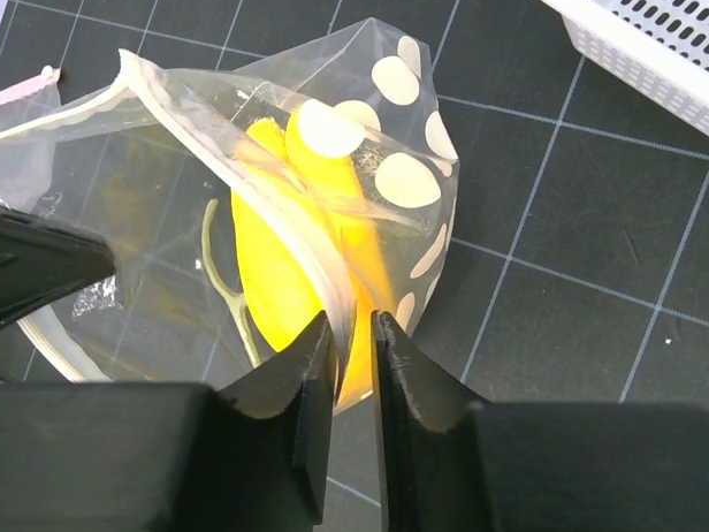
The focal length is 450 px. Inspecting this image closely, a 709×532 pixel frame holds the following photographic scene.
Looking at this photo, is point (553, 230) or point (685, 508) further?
point (553, 230)

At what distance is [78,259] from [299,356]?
5.28 inches

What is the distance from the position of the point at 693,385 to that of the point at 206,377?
0.378 m

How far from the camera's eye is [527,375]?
32.5cm

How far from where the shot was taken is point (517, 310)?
0.332m

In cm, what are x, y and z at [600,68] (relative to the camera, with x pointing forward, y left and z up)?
(32.7, -18.1, 14.5)

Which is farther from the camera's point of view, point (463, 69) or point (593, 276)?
point (463, 69)

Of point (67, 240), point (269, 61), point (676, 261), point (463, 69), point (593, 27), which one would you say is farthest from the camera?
point (269, 61)

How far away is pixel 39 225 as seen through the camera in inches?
7.15

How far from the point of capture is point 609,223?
317 millimetres

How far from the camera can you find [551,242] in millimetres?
328

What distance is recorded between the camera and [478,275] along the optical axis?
343mm

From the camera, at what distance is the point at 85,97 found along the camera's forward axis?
0.487 m

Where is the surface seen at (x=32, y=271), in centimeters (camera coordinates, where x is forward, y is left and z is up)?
(17.7, 12.6, -0.2)

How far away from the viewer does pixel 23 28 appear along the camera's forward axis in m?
0.532

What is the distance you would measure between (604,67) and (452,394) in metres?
0.337

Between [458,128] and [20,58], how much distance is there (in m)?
0.521

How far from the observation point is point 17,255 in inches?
6.75

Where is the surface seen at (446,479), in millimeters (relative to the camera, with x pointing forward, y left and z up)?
(41, -9, -20)

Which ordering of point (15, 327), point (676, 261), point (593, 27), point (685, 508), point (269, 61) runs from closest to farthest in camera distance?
point (685, 508) < point (593, 27) < point (676, 261) < point (269, 61) < point (15, 327)

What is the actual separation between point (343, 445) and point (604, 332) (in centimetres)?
21.7

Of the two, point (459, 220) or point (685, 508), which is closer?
point (685, 508)

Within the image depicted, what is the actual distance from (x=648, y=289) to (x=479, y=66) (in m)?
0.210
